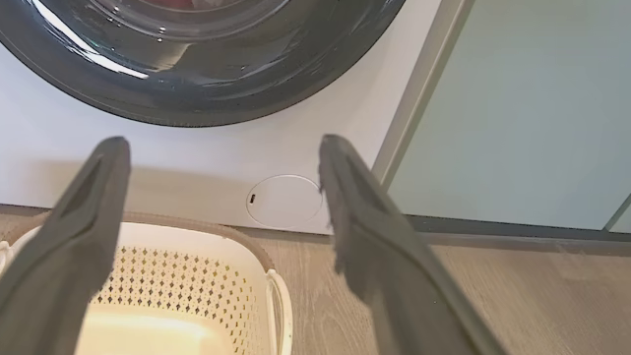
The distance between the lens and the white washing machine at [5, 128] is 59 centimetres.
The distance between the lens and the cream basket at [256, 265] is 58 centimetres.
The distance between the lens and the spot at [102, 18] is 51 centimetres.
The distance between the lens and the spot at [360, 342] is 72 centimetres.
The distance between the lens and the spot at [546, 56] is 66 centimetres.
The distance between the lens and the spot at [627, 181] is 86 centimetres.
